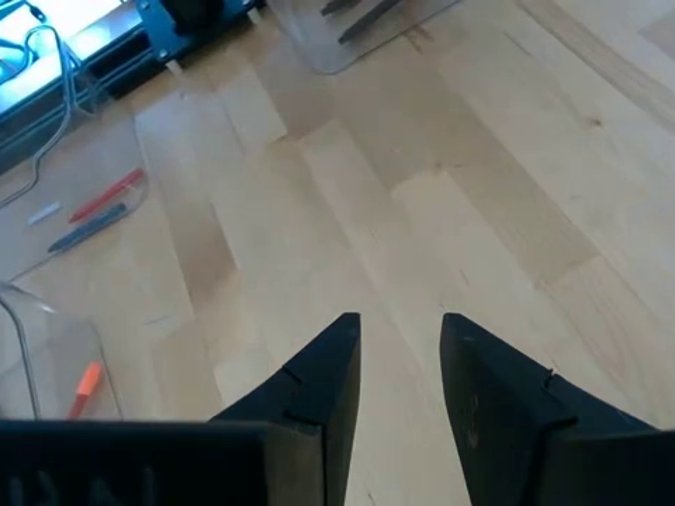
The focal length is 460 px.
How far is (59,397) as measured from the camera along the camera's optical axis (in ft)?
1.284

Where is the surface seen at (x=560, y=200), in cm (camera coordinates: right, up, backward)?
(15.9, 3.8, -31.6)

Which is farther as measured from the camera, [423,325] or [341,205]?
[341,205]

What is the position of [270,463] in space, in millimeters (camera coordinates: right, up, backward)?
(-6, -18, -38)

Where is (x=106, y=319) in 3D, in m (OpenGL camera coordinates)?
(-0.203, -0.059, -0.410)

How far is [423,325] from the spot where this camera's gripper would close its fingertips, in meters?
0.211

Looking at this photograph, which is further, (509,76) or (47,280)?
(47,280)

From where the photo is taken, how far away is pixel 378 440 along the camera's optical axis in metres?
0.292

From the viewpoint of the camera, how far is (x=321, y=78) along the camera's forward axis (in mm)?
446

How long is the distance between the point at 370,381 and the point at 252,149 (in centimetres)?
24.8

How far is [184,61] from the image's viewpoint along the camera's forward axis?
52.8cm

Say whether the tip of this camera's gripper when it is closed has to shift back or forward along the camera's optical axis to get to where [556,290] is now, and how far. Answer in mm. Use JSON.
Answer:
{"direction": "forward", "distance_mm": 183}

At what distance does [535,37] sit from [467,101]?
8.4cm

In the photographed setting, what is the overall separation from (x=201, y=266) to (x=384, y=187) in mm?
171

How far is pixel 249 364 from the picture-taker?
346 millimetres

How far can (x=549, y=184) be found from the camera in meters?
0.323

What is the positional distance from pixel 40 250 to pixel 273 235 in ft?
0.865

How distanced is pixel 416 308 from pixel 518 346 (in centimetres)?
7.2

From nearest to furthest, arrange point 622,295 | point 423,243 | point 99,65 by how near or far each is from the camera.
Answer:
point 622,295 < point 423,243 < point 99,65

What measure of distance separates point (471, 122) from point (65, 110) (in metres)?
0.476

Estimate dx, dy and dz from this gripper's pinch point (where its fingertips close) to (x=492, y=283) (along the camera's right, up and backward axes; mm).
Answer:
(91, -1, -200)

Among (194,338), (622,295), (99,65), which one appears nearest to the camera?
(622,295)

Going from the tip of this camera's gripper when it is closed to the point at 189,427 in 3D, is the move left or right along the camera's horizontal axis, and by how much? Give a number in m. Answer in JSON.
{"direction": "left", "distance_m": 0.027}

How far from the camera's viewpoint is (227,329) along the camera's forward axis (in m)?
0.365

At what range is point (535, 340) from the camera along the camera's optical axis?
28.4 centimetres

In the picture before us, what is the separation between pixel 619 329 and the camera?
0.885 ft
